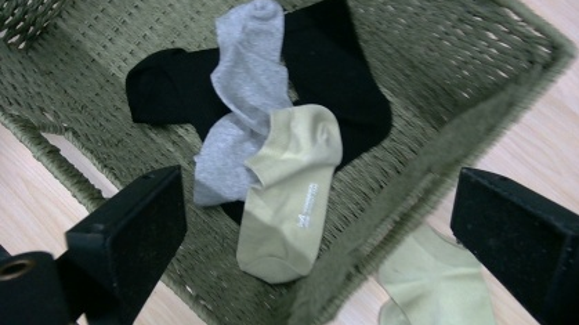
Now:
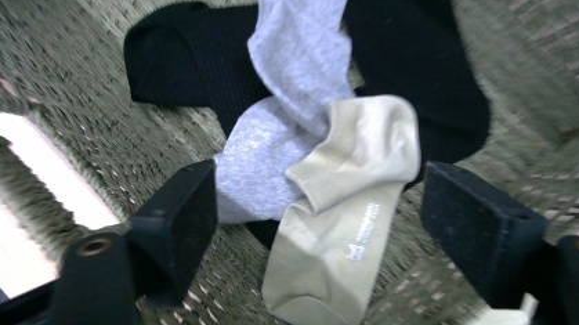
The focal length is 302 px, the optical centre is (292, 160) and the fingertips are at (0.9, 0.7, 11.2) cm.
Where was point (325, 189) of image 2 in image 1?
[272, 172]
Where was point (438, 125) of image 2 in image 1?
[355, 122]
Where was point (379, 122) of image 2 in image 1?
[306, 122]
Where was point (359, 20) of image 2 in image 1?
[293, 53]
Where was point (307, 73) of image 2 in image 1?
[256, 93]
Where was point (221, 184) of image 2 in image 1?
[200, 175]
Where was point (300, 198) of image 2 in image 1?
[257, 181]
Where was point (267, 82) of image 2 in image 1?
[225, 101]
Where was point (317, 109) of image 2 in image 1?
[264, 118]
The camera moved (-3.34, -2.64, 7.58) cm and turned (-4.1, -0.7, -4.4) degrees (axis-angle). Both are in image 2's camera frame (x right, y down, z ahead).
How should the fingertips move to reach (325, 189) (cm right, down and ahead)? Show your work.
In image 1: (272, 172)
Lens distortion: small
With the camera's turn undone = (272, 172) rotated by (4.1, 0.7, 4.4) degrees = (276, 149)
Disparity in x = 276 - 325 = -49 px
Pixels from centre = 276 - 292 = -16 px
Depth = (focal length * move right - pixels from centre * move ahead) / disparity = (302 * (-3.34) - (-16) * 7.58) / (-49) = (-1008.68 - (-121.28)) / (-49) = -887.4 / (-49) = 18.1 cm
Right of the camera = (x - centre x) * depth / focal length = (325 - 292) * 18.1 / 302 = 2.0 cm
Down from the camera = (y - centre y) * depth / focal length = (189 - 160) * 18.1 / 302 = 1.7 cm
Offset = (right, down, depth) - fingertips = (2.0, 1.7, 18.1) - (0.9, 0.7, 11.2) = (1.1, 1.0, 6.9) cm
Between the fingers? no
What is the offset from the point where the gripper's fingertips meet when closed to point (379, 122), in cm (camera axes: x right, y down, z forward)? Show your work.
In image 1: (306, 122)
Lens distortion: small
With the camera's turn undone = (306, 122) rotated by (4.1, 0.7, 4.4) degrees = (314, 101)
Disparity in x = 314 - 379 = -65 px
Pixels from centre = 314 - 292 = 22 px
Depth = (focal length * move right - pixels from centre * move ahead) / disparity = (302 * (-3.34) - 22 * 7.58) / (-65) = (-1008.68 - 166.76) / (-65) = -1175.44 / (-65) = 18.1 cm
Right of the camera = (x - centre x) * depth / focal length = (379 - 292) * 18.1 / 302 = 5.2 cm
Down from the camera = (y - centre y) * depth / focal length = (122 - 160) * 18.1 / 302 = -2.3 cm
Offset = (right, down, depth) - fingertips = (5.2, -2.3, 18.1) - (0.9, 0.7, 11.2) = (4.3, -3.0, 6.9) cm
Between the fingers? no
